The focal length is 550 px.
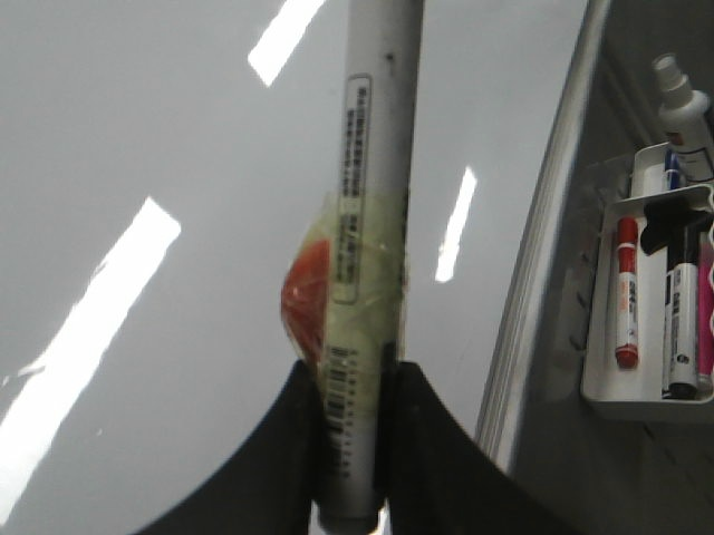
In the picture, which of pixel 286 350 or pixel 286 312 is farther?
pixel 286 350

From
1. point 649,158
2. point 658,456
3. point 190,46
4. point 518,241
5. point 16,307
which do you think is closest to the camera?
point 16,307

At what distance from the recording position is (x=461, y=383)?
0.262m

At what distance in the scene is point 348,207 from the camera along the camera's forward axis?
106mm

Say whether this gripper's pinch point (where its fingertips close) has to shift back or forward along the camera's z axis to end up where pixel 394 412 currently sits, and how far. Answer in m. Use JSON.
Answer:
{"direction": "back", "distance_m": 0.019}

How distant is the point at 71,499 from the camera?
0.218 meters

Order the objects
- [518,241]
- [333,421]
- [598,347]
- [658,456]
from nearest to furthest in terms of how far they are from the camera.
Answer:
[333,421]
[518,241]
[598,347]
[658,456]

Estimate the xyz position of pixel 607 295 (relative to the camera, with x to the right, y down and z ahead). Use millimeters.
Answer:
(201, 41, 447)

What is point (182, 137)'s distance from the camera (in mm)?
330

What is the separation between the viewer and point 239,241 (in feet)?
0.967

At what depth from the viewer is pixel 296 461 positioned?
76mm

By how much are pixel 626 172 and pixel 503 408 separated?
15.52 inches

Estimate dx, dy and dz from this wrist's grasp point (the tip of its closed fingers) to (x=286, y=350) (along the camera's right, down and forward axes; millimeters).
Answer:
(-34, 17, 146)

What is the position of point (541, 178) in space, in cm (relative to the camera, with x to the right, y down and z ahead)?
(11.4, -4.1, 34.3)

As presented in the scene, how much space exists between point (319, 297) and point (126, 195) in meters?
0.226

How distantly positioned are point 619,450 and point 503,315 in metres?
0.208

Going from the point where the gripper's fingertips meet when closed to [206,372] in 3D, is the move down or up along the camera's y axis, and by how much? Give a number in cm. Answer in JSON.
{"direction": "down", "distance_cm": 2.5}

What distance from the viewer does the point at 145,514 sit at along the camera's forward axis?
21.8cm

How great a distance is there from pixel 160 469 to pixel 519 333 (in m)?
0.176

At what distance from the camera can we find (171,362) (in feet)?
0.831

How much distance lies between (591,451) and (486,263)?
17.6 cm

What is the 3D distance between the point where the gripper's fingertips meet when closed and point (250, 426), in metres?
0.141

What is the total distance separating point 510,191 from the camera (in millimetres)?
335

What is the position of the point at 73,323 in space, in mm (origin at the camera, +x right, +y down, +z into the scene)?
(-132, 37, 258)

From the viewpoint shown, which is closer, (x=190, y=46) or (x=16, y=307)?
(x=16, y=307)

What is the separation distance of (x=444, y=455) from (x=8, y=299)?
25.4 cm
